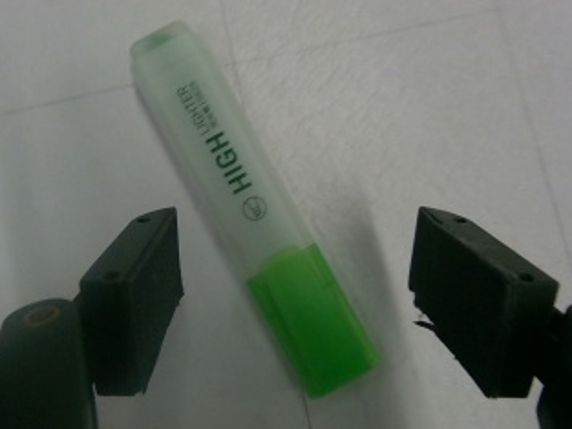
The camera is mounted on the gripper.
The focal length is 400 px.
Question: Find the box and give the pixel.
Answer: I can't find the box in this picture.

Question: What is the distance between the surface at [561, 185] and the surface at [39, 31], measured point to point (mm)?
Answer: 184 mm.

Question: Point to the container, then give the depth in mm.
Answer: I can't tell, because I don't see any container.

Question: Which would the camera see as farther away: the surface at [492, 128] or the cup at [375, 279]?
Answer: No cup in view, so I can't say.

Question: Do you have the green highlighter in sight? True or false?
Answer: True.

